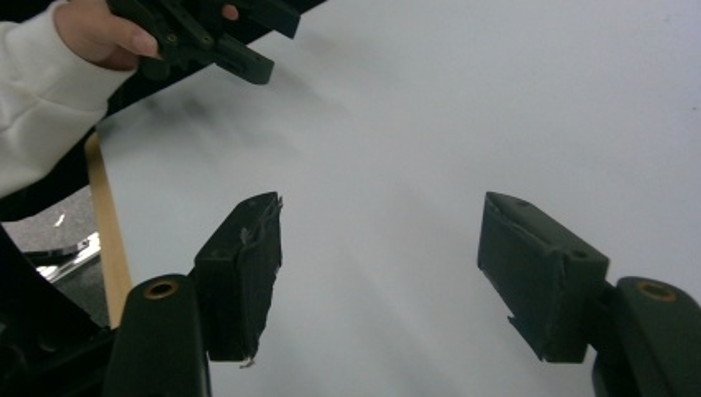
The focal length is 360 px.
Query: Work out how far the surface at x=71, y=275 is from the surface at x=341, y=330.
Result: about 130.7 cm
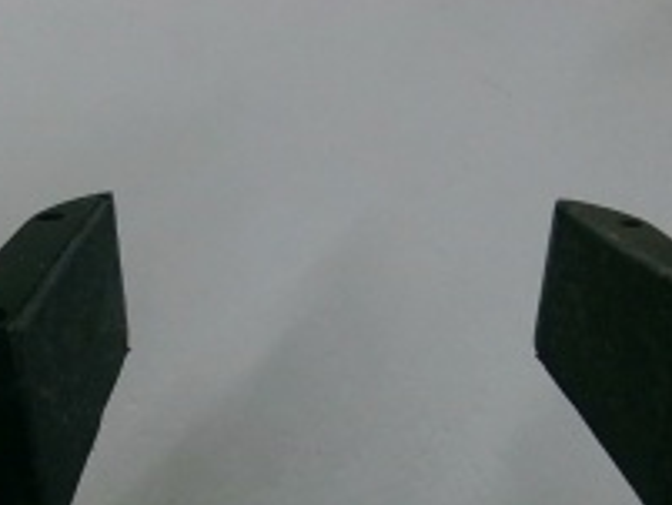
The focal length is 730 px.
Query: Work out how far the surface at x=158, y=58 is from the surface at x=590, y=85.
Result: about 12.0 cm
